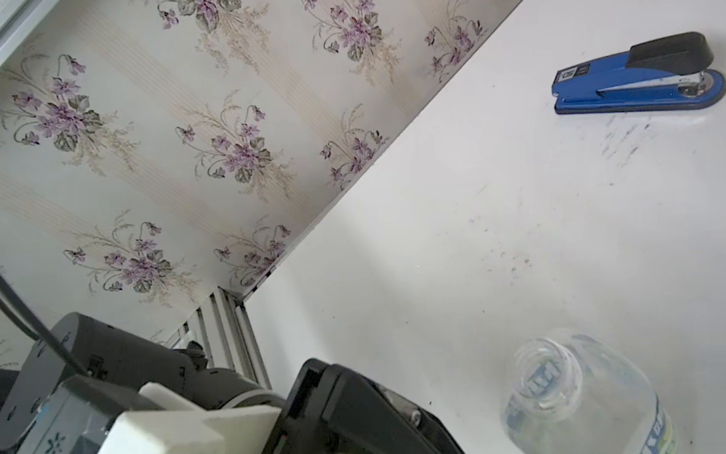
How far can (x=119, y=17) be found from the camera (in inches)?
22.05

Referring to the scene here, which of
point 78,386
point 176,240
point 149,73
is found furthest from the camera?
point 176,240

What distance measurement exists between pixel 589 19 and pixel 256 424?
58.1 centimetres

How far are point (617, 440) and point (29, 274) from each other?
0.702 meters

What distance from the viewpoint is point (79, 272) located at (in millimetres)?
673

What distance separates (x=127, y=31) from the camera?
0.570 metres

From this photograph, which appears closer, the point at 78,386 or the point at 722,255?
the point at 78,386

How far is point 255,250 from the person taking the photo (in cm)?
76.8

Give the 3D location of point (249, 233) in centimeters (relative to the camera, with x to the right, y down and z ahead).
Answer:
(-17.2, 0.8, 75.0)

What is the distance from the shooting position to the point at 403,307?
0.514 metres

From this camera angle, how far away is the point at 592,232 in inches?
16.60

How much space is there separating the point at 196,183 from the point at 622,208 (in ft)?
1.771

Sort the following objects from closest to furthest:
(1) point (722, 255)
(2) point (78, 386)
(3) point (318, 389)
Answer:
1. (2) point (78, 386)
2. (3) point (318, 389)
3. (1) point (722, 255)

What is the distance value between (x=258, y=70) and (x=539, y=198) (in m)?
0.401

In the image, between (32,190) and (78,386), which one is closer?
(78,386)

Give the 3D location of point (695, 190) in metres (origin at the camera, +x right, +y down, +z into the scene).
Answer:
(0.284, -0.029, 0.383)

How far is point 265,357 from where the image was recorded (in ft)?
2.014

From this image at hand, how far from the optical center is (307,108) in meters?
0.699

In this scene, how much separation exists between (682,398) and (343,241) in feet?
1.344

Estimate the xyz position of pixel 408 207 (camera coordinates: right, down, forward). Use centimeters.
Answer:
(6.0, -2.3, 58.8)

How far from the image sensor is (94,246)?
66.6cm

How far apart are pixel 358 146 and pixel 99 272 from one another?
407 millimetres

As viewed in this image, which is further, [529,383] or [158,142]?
[158,142]
